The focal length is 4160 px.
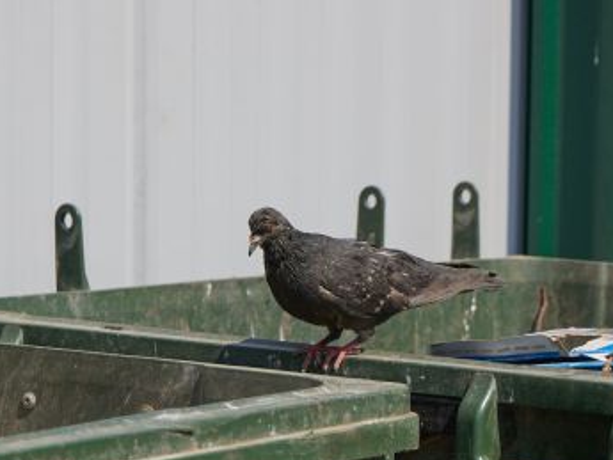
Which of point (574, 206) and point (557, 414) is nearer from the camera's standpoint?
point (557, 414)

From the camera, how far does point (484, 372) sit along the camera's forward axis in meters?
6.91

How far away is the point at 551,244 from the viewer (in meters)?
14.1

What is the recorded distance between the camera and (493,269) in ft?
35.8

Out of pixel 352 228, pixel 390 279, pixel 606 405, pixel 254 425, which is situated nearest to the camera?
pixel 254 425

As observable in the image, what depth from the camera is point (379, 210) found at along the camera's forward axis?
36.3 feet

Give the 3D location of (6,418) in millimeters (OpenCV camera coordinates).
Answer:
(-505, 317, 6986)

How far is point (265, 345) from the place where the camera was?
7600mm

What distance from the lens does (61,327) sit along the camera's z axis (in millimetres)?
7953

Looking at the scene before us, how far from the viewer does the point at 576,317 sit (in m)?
11.0

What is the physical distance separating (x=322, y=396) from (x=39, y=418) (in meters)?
1.06

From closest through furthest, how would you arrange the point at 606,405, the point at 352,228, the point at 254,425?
1. the point at 254,425
2. the point at 606,405
3. the point at 352,228

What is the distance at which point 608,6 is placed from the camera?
1356 cm

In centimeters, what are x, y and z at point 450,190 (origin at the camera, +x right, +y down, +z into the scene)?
(48, -13, 1398)

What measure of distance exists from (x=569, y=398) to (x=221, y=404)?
115cm

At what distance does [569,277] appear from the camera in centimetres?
1107

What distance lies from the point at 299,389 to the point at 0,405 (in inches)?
39.4

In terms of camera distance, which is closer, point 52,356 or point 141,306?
point 52,356

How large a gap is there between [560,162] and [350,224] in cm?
111

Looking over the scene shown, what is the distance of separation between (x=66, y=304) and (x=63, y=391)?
2435mm

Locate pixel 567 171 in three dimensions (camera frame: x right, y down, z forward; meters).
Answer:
(0.88, -0.20, 14.07)

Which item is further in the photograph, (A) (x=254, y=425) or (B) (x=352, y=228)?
(B) (x=352, y=228)

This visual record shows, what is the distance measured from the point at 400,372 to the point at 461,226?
427 cm
